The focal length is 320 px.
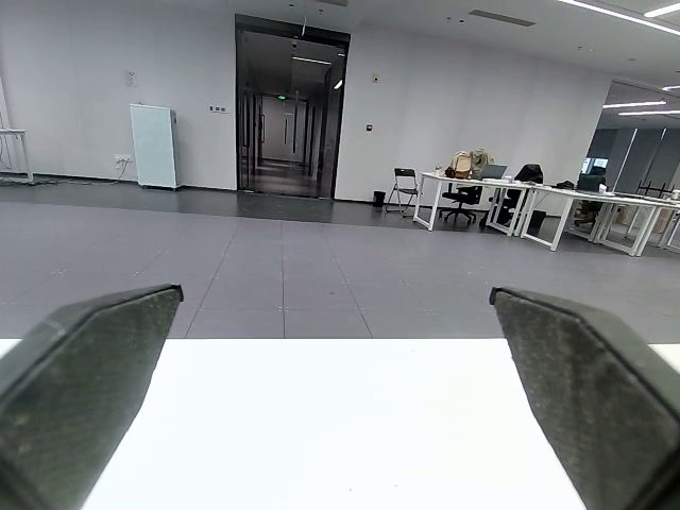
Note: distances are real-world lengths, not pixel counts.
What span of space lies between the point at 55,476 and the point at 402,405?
1.066 ft

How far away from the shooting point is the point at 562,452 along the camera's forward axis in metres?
0.07

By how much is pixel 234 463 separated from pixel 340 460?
0.09 meters

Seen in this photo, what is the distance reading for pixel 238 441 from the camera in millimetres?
277

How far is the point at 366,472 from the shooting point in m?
0.26

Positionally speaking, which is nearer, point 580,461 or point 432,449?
point 580,461

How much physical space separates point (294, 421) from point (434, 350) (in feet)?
0.72

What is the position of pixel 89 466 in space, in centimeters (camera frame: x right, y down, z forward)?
(-4.7, 3.6, 6.0)

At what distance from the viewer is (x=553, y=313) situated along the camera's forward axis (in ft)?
0.23

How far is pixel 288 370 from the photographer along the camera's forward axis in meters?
0.37

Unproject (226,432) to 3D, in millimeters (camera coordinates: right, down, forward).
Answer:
(-97, 140, 283)

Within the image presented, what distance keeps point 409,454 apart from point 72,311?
29.1 cm

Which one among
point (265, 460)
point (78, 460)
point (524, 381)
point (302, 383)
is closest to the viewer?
point (78, 460)

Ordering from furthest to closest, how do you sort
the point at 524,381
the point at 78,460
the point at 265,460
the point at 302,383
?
the point at 302,383 > the point at 265,460 > the point at 524,381 > the point at 78,460

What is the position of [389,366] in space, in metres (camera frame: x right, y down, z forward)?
(0.063, 0.114, 0.395)

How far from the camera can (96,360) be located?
6.3cm

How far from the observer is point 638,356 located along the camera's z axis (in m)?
0.05

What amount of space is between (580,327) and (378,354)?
36.7cm

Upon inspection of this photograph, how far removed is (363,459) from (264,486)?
8.3 centimetres

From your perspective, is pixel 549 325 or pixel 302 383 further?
pixel 302 383

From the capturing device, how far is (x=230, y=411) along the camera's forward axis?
0.31 metres

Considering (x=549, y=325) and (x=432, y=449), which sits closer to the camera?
(x=549, y=325)

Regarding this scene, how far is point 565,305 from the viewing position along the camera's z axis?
6.8 cm
